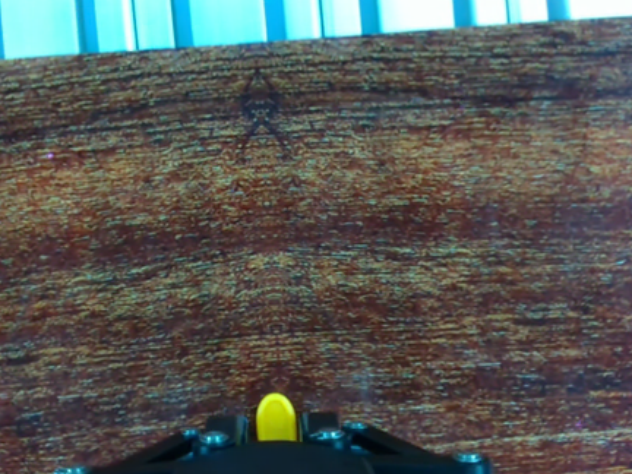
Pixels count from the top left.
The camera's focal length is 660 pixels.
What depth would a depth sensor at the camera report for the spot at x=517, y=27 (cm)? approximately 28.3 centimetres
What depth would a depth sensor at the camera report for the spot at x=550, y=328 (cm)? approximately 27.9 centimetres
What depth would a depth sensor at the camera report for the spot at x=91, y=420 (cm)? approximately 26.4 centimetres
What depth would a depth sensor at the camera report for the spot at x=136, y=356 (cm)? approximately 26.7 centimetres
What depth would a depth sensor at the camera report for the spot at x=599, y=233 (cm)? approximately 28.2 centimetres
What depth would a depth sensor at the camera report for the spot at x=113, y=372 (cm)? approximately 26.6 centimetres
